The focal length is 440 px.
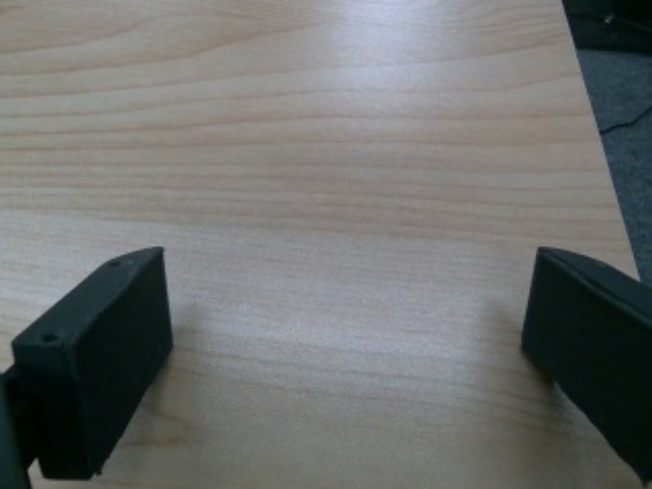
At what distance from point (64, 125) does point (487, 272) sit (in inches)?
5.08

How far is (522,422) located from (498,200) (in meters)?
0.057

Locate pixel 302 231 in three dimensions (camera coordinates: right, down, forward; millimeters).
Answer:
(-6, -3, 116)

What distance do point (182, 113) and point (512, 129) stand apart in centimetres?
10.1

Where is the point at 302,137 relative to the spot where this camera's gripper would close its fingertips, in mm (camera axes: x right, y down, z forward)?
(-12, -38, 19)

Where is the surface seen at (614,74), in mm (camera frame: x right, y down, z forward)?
(768, -454, 1198)

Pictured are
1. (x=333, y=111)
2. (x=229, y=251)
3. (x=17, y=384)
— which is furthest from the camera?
(x=333, y=111)

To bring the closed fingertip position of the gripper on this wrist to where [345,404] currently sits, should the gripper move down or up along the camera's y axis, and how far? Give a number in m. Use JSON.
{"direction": "down", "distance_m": 0.028}

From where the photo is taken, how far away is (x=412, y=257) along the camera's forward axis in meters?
0.114

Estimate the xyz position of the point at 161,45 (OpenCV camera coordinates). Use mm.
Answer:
(-56, -68, 149)

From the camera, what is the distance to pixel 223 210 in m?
0.118

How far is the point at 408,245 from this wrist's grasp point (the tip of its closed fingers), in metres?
0.018

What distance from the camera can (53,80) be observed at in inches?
5.51

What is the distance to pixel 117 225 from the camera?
0.379ft

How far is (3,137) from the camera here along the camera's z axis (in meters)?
0.128

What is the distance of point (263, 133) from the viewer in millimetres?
132

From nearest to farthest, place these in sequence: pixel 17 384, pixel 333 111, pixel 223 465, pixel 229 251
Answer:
pixel 17 384 < pixel 223 465 < pixel 229 251 < pixel 333 111

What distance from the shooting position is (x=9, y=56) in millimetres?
145

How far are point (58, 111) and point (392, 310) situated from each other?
117 millimetres

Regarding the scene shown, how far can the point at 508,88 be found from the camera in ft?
0.472

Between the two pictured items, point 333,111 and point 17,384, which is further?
point 333,111

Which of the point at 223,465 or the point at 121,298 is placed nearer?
the point at 121,298

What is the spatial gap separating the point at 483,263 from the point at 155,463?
8.8cm

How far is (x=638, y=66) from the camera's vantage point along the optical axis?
47.78 inches

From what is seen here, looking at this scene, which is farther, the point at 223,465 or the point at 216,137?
the point at 216,137

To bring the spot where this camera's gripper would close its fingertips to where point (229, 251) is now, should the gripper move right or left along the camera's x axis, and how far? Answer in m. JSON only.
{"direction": "left", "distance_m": 0.030}

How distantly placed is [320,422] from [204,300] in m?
0.039
